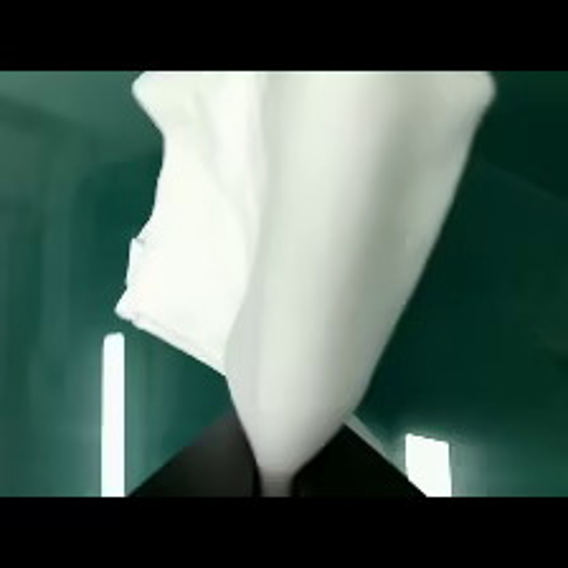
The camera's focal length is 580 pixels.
Q: I'd like the distance from the camera to pixel (226, 434).
A: About 13.2cm from the camera.
Q: I'd like the distance from the camera to pixel (242, 462).
A: About 12.0cm from the camera.
Q: I'd like the distance from the camera to pixel (353, 475).
A: About 11.3cm from the camera.
Q: I'd like the distance from the camera to pixel (470, 234).
A: About 26.0cm from the camera.
Q: I'd like the distance from the camera to pixel (500, 176).
A: About 25.4cm from the camera.
Q: I'd like the distance from the camera to pixel (472, 242).
A: About 26.0cm from the camera.
Q: Range to pixel (470, 412)?
A: 26.1cm or so.
Q: distance pixel (353, 475) and pixel (470, 412)
A: roughly 16.8cm
